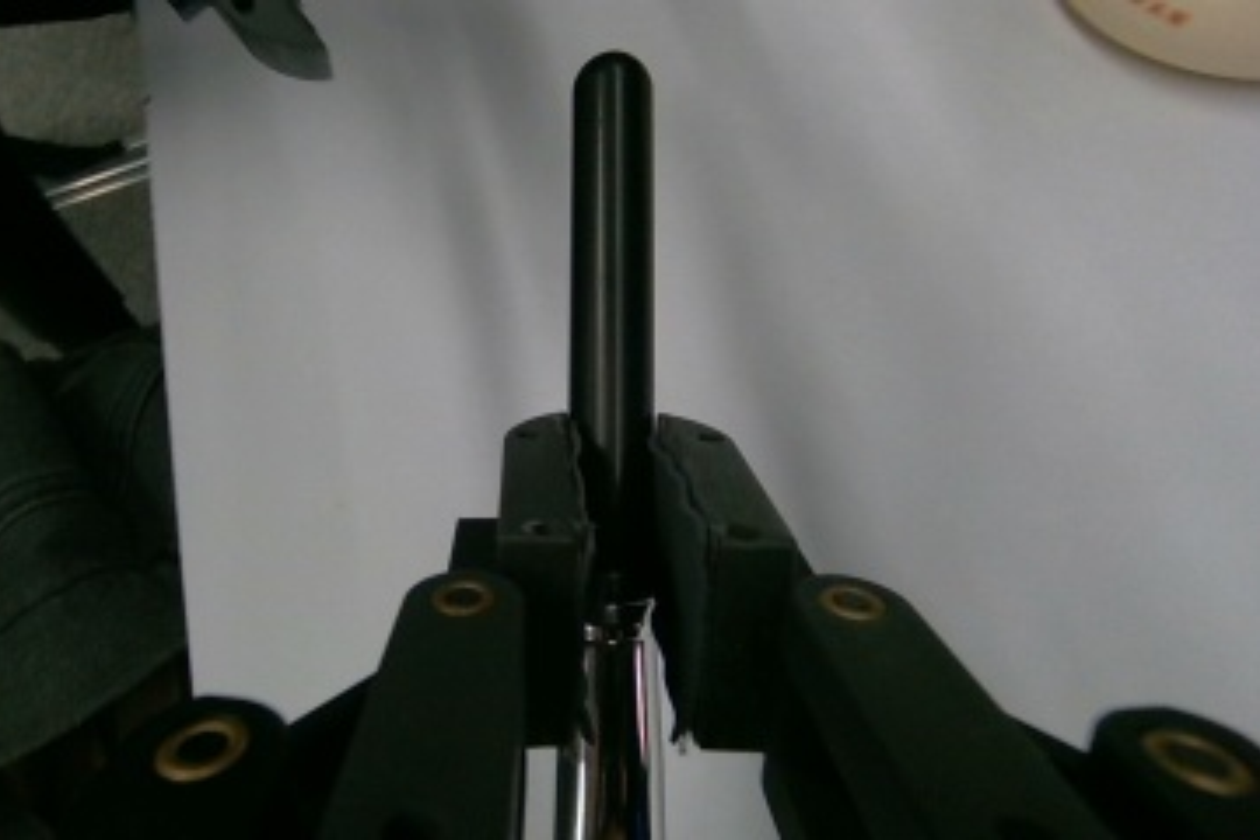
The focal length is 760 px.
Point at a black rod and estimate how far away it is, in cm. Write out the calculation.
Pixel: (614, 124)
Edges: (612, 54), (612, 572)
Span in the image = 572 - 54 = 518 px
Real span ≈ 6.1 cm
Distance = focal length * real span / span in the image = 760 * 6.1 / 518 = 8.9 cm
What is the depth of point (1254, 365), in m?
0.168
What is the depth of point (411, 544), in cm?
19.0
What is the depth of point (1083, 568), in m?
0.160
